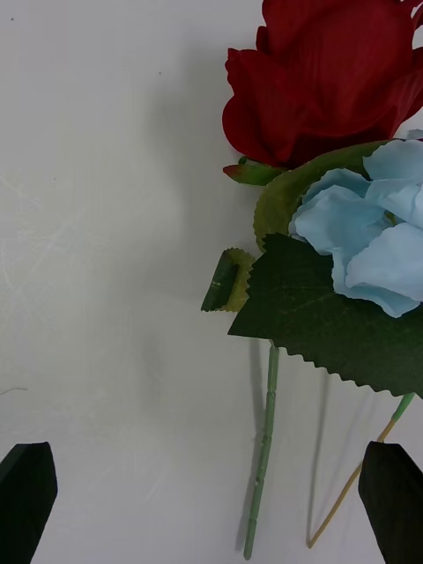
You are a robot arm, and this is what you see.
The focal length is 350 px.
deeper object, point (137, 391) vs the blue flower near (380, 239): point (137, 391)
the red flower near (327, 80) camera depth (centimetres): 11.3
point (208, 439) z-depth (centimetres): 20.8
